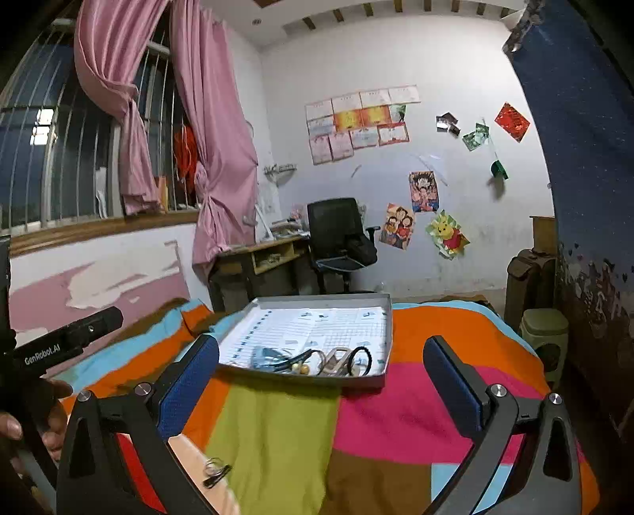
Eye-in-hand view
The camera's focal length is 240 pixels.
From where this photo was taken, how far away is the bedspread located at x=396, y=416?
29.5 centimetres
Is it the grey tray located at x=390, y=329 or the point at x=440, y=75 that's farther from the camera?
the point at x=440, y=75
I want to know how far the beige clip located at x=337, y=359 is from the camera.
37.4 centimetres
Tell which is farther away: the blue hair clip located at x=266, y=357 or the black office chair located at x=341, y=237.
the black office chair
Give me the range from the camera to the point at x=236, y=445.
29.3 centimetres
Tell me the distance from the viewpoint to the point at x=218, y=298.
144.1 centimetres
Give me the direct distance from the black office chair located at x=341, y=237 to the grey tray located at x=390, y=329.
160.6 centimetres
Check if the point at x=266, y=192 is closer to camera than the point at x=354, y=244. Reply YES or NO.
NO
